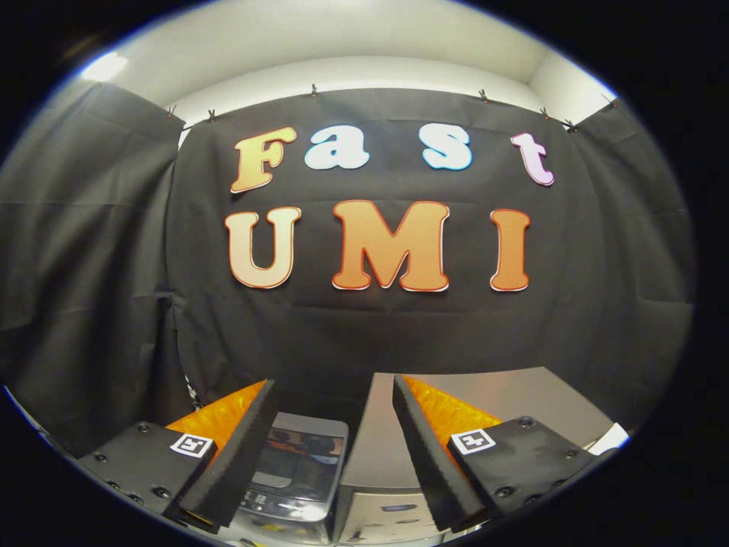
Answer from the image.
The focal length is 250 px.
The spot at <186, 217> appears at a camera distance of 32.1 in.
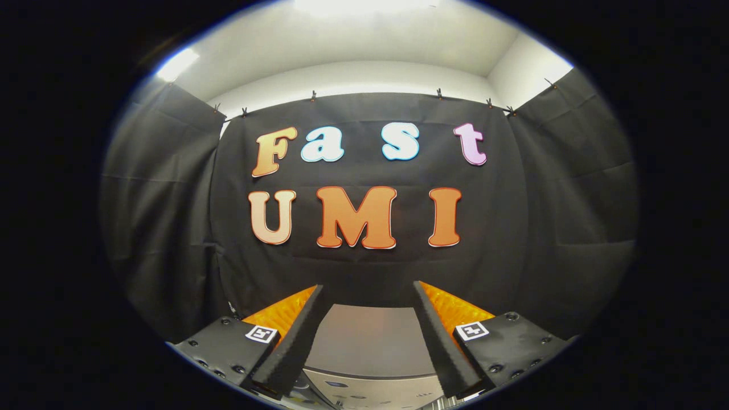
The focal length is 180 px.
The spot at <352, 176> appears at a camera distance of 34.7 in.
